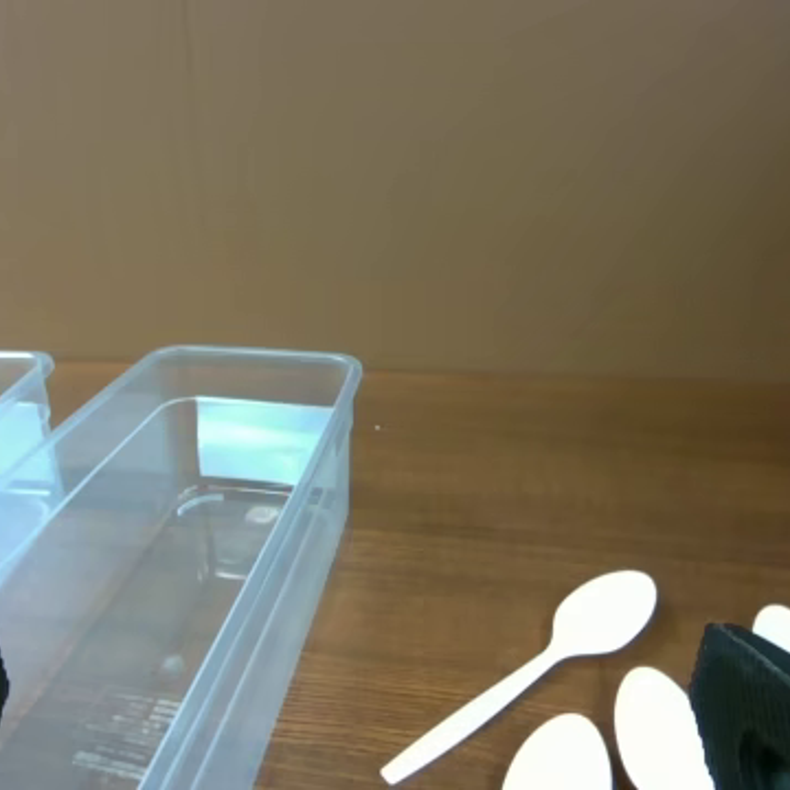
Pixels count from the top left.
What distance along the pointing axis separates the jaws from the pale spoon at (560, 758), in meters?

About 0.125 meters, forward only.

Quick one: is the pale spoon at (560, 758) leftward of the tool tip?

No.

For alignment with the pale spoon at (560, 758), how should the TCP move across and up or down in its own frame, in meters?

It's 0.085 meters right and 0.179 meters down in the gripper's frame.

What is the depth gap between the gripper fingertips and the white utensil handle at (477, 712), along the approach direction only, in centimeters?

Approx. 15.1 centimeters.

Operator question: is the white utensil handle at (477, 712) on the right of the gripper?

Yes.

